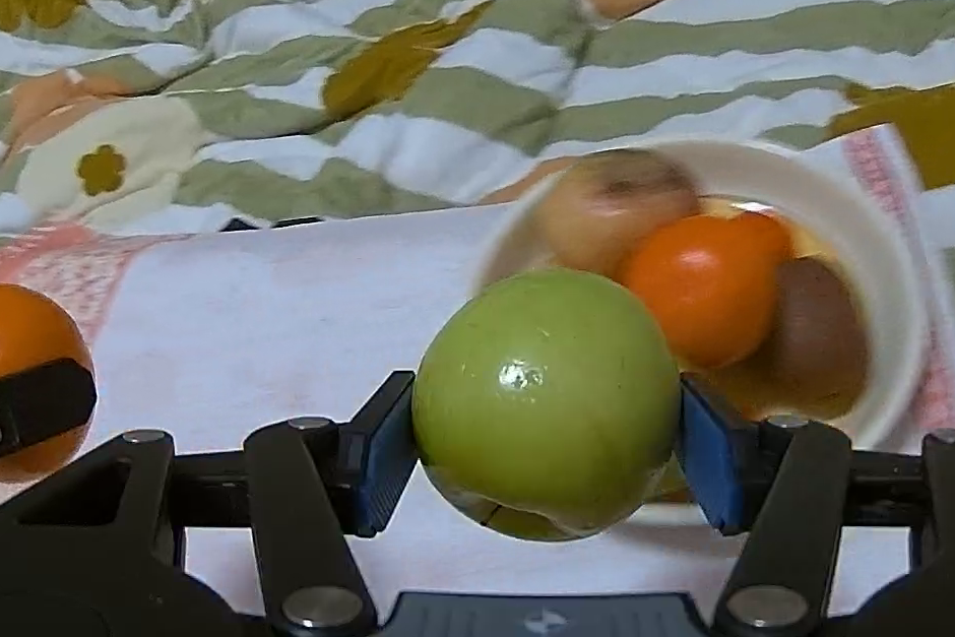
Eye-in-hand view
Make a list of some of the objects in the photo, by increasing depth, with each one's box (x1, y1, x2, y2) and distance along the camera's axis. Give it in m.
1. brown onion: [534, 149, 700, 277]; 0.316 m
2. white bowl: [472, 139, 929, 449]; 0.318 m

